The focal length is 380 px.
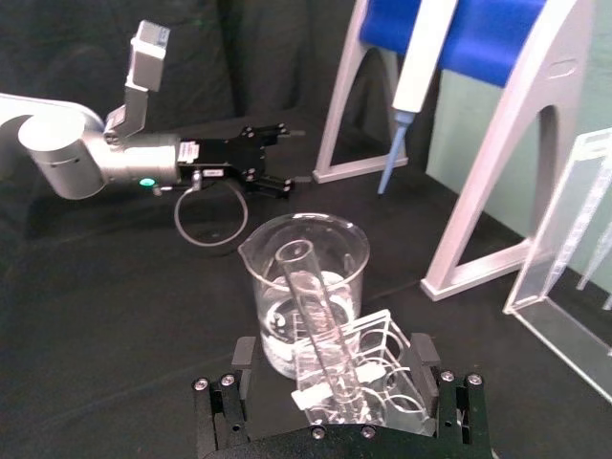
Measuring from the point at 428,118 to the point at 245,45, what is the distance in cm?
47.7

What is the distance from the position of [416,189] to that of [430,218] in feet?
0.25

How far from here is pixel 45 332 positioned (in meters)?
0.37

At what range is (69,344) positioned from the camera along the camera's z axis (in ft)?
1.19

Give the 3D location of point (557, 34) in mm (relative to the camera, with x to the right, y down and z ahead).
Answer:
(178, -139, 265)

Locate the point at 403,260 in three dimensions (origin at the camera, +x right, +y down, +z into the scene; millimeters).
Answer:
(119, 37, 460)

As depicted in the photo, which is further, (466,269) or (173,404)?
(466,269)

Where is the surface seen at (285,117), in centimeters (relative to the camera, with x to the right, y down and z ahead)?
(-4.4, -25.3, 84.1)

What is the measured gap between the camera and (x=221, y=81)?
0.78m

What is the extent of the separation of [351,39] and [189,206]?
1.054 feet

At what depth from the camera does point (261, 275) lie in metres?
0.28

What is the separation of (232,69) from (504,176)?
2.087 ft

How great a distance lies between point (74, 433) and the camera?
295mm

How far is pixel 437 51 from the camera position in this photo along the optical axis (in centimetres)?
35.8

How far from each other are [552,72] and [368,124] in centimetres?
69.3

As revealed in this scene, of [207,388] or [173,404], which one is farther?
[173,404]

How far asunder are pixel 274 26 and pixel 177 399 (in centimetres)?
72.3

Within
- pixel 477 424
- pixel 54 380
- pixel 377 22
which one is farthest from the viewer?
pixel 377 22

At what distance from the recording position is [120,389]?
32.3 centimetres

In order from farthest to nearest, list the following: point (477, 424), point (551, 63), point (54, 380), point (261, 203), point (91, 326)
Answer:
point (261, 203) > point (91, 326) > point (54, 380) > point (551, 63) > point (477, 424)

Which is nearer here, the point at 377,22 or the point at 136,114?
the point at 136,114

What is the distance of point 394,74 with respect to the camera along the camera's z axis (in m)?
0.55

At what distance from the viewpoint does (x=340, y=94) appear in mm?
532
